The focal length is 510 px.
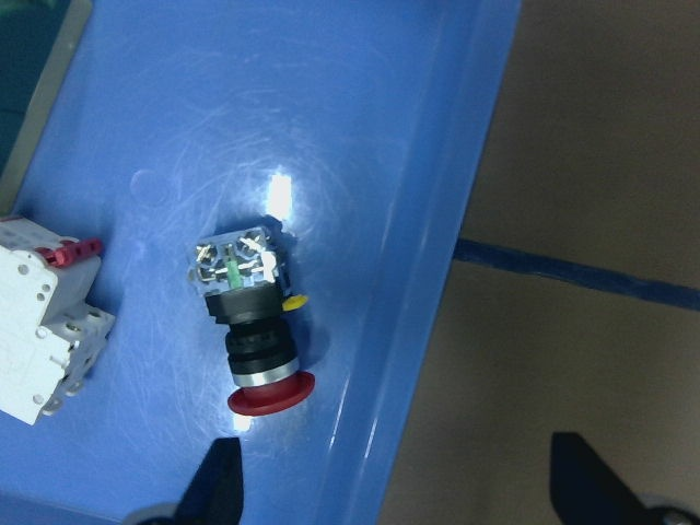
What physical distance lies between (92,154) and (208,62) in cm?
6.4

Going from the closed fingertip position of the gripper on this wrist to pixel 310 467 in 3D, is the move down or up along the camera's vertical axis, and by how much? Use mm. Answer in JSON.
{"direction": "down", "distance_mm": 42}

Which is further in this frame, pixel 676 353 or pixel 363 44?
pixel 676 353

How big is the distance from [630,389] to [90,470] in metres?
0.27

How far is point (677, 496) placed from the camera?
0.830 feet

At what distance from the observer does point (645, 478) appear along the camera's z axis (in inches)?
9.89

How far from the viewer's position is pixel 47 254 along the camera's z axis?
7.78 inches

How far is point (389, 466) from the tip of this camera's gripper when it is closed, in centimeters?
6.9

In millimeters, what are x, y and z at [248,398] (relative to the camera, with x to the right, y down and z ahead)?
(-43, 55, 204)

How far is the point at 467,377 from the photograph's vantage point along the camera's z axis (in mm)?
241

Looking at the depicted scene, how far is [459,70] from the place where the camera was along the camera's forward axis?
0.633 ft

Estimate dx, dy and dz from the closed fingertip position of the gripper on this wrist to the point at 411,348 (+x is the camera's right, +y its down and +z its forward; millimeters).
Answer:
(12, -22, 52)

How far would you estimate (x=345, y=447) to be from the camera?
0.24 meters

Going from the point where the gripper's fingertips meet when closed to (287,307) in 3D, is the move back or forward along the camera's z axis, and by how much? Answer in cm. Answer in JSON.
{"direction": "forward", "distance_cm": 4.2}

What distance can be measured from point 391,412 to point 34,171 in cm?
18.6

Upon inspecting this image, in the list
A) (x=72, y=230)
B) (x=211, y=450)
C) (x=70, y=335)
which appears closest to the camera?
(x=211, y=450)

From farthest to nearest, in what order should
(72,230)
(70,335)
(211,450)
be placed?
(72,230) > (70,335) > (211,450)

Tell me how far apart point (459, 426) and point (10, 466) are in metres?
0.22

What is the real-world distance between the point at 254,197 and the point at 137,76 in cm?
6.9

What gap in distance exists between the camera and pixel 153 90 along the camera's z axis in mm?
212

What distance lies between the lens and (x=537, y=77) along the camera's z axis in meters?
0.21

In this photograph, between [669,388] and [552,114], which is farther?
[669,388]

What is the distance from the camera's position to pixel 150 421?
0.24m

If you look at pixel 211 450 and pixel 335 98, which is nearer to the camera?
pixel 211 450

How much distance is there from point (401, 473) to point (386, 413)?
0.05 metres

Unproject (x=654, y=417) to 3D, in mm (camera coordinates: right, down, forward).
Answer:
(145, 75, 244)

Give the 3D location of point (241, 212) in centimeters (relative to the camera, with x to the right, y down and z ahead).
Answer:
(-5.0, -2.1, 22.1)
